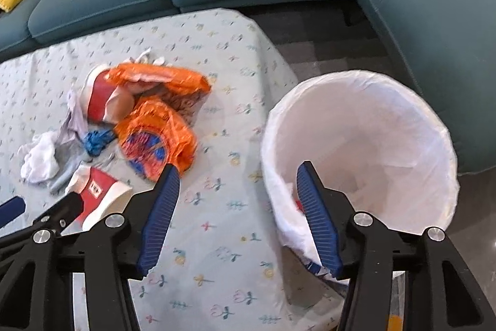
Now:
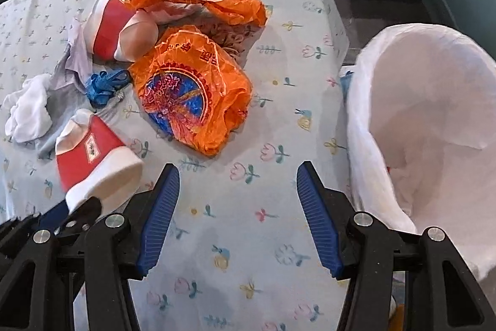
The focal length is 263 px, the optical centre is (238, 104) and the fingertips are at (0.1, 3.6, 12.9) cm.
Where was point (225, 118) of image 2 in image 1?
[179, 161]
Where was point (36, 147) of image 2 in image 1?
[48, 186]
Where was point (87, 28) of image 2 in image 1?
[82, 97]
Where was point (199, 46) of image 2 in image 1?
[160, 112]
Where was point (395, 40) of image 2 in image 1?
[306, 92]
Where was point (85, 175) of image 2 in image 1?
[93, 207]
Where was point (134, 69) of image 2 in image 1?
[118, 129]
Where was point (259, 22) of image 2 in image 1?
[205, 89]
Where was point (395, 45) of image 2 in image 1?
[308, 96]
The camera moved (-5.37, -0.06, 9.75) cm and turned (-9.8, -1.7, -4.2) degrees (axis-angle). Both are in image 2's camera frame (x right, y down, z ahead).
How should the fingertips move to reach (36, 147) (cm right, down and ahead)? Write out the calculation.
Match in image 1: (48, 186)
Lens distortion: too large to triangulate
Depth: about 23.4 cm
Right of the camera: about -23.2 cm
Down from the camera: about 4.9 cm
Offset = (right, down, depth) - fingertips = (-23.2, 4.9, 23.4) - (0.1, 3.6, 12.9) = (-23.3, 1.3, 10.5) cm
Between the fingers? no
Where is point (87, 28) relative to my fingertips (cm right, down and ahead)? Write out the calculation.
Match in image 1: (82, 97)
Lens distortion: too large to triangulate
Depth: about 26.6 cm
Right of the camera: about -18.0 cm
Down from the camera: about -9.1 cm
Offset = (right, down, depth) - fingertips = (-18.0, -9.1, 26.6) - (0.1, 3.6, 12.9) = (-18.1, -12.7, 13.7) cm
Between the fingers? no
